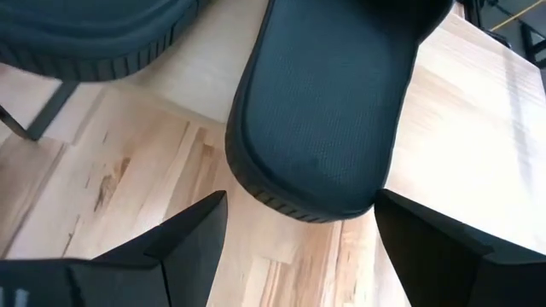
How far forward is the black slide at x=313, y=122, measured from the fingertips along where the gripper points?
Approx. 1.4 centimetres.
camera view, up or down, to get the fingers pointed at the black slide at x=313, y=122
Up.
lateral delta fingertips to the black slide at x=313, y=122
Right 0.4 centimetres.
